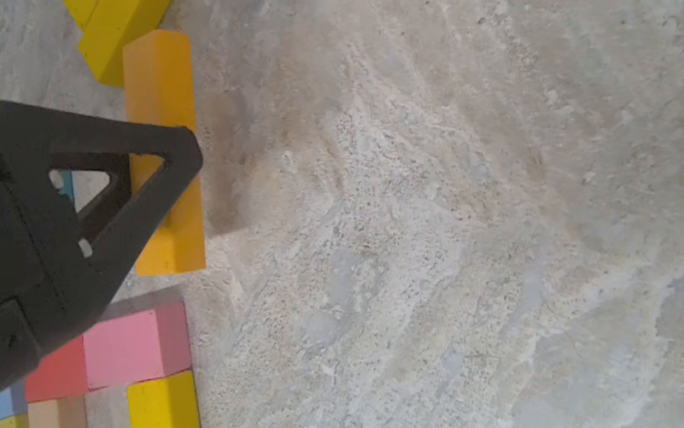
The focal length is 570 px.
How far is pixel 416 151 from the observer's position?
0.681 feet

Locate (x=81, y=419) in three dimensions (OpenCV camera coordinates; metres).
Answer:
(-0.132, 0.097, 0.347)

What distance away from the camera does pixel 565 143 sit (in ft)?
0.564

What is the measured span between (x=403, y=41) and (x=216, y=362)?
159 millimetres

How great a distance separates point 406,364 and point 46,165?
5.28 inches

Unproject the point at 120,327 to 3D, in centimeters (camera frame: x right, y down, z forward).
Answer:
(-9.9, 4.7, 29.9)

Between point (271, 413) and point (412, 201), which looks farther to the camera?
point (271, 413)

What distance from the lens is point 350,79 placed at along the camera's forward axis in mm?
225

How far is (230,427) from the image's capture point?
0.276 m

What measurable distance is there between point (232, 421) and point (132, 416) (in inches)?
2.00

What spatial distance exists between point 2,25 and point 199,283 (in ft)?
0.791

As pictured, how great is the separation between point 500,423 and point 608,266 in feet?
0.202

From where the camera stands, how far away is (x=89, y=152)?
215 mm

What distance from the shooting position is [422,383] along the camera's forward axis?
211mm

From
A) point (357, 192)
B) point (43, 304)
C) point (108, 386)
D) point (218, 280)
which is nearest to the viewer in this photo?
point (43, 304)

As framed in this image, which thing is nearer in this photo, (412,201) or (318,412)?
(412,201)

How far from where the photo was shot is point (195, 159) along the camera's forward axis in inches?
9.70

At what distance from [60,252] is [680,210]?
0.187 m

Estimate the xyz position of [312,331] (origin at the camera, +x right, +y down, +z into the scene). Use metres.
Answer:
(-0.009, 0.042, 0.243)

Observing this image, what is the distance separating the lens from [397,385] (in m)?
0.218

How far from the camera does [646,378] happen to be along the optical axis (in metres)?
0.162

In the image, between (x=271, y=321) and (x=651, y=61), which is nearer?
(x=651, y=61)

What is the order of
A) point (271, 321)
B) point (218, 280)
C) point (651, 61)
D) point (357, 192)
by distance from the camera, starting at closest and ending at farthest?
point (651, 61)
point (357, 192)
point (271, 321)
point (218, 280)
